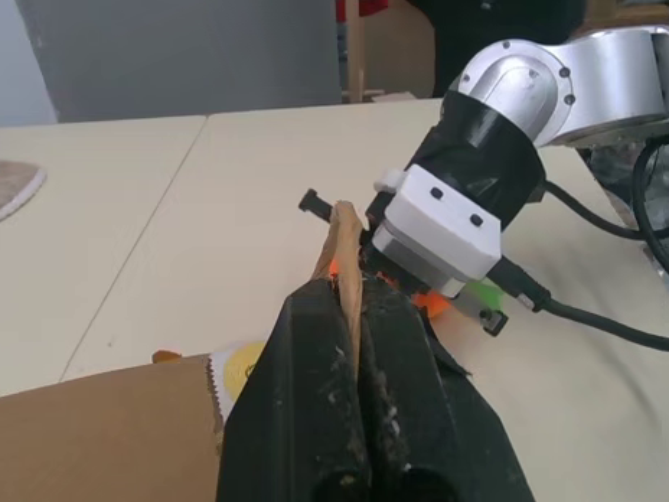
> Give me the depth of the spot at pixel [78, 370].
34.1 cm from the camera.
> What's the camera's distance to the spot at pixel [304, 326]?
7.2 cm.
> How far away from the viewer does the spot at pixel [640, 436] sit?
Approximately 28.2 cm.
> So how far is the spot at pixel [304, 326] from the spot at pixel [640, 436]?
27.1 cm or so.
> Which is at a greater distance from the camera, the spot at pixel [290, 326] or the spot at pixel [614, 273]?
The spot at pixel [614, 273] is deeper.
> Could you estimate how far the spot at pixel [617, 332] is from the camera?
30.1 cm from the camera.
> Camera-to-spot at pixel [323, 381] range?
That's 6.3 cm.
